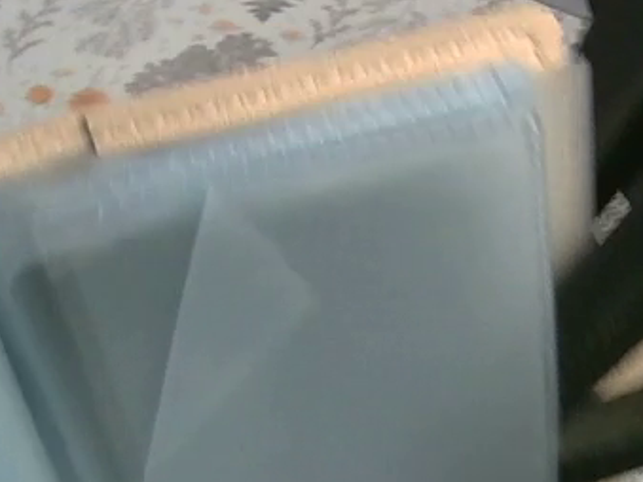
How far off is the holder at pixel 283,391 from the point at 232,131 in cm? Digits only. 3.1
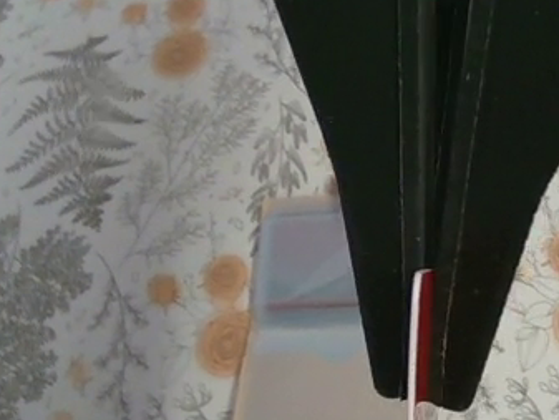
How far off is the card holder at pixel 302,385 from the point at 121,92 in cm? Digits only. 24.8
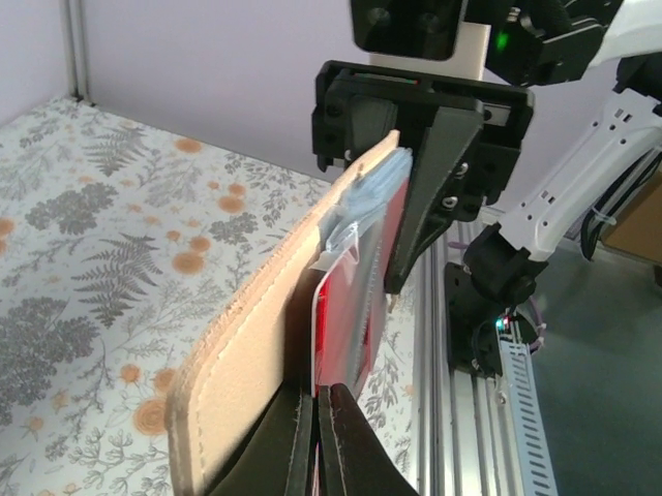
How far off is the card holder at pixel 250,341 from the point at 524,183 in cm? Digits only. 87.5
